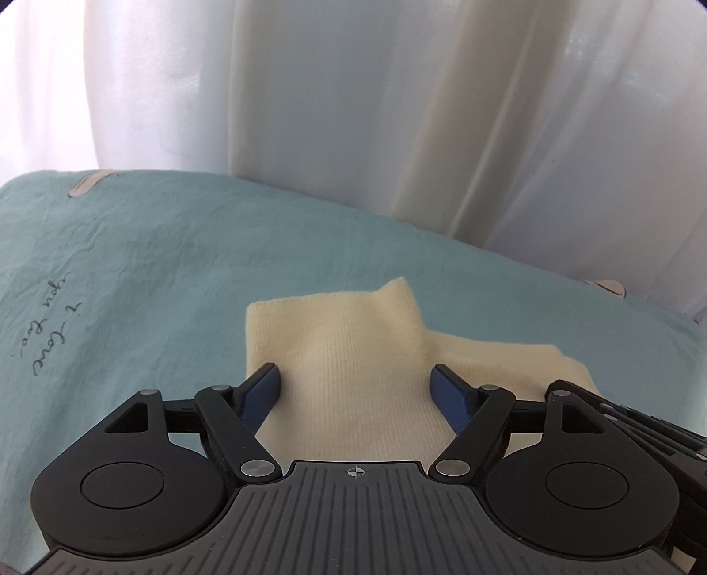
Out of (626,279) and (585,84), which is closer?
(585,84)

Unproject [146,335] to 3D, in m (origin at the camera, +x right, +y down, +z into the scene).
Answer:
(-0.128, 0.026, 0.168)

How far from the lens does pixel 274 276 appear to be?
22.2 cm

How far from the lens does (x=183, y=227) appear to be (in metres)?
0.240

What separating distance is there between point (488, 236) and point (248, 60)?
1.041ft

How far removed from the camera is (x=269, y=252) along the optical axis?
23.8 cm

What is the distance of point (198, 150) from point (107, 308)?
0.683 ft

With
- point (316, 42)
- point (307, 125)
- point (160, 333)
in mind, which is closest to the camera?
point (160, 333)

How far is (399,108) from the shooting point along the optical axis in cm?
25.5

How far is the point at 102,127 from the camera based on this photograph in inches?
10.89

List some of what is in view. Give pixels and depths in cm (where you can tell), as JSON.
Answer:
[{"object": "teal bed sheet", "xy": [155, 266], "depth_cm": 20.8}, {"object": "small cream knitted garment", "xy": [349, 354]}]

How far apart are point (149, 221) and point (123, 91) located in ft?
0.622

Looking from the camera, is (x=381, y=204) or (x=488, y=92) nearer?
(x=488, y=92)

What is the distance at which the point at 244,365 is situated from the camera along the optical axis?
170 millimetres

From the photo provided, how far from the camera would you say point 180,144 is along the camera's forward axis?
0.970 feet

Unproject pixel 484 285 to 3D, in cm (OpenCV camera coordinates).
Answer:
(10.5, -0.6, 25.5)

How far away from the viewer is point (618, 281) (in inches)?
14.65

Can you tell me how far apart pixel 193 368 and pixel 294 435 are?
0.242 feet
